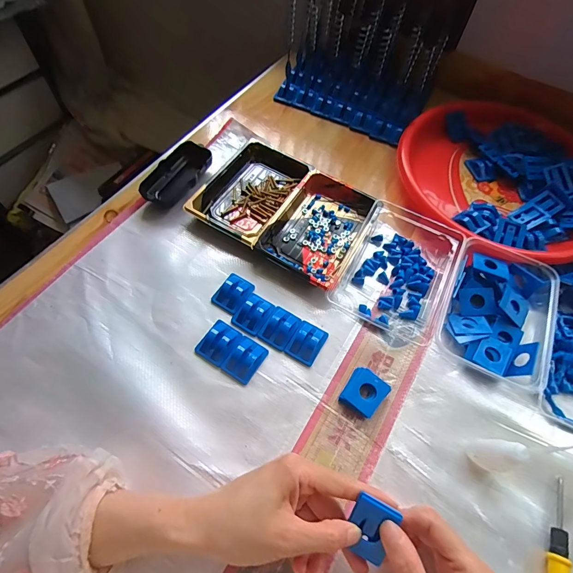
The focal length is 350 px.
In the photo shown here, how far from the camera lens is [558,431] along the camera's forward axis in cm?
37.1

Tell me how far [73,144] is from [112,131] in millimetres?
163

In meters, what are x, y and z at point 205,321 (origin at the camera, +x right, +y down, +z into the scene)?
(-0.092, 0.039, 0.399)

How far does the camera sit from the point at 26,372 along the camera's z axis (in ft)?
1.17

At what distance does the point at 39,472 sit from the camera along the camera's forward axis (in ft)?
0.86

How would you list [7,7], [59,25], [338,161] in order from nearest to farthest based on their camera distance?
1. [338,161]
2. [7,7]
3. [59,25]

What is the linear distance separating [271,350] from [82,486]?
201 millimetres

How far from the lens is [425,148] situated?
562 millimetres

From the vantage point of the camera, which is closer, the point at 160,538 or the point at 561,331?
the point at 160,538

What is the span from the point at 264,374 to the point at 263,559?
0.528 ft

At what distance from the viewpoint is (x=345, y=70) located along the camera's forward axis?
0.62 metres

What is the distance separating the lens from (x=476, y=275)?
430 mm

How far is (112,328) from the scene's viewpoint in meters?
0.39

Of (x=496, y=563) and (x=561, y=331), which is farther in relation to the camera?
(x=561, y=331)

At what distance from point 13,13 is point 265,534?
3.753 feet

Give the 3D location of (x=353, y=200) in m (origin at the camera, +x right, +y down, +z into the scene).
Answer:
(0.094, -0.121, 0.494)

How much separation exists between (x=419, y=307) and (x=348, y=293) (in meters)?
0.09

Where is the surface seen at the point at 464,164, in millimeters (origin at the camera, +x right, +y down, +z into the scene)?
(275, -189, 546)

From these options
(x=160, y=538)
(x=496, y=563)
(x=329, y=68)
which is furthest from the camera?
(x=329, y=68)

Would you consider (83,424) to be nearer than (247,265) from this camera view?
Yes

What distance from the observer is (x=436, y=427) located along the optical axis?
0.36 m

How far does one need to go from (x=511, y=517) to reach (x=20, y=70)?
1306 mm

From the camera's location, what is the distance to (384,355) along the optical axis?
15.44 inches
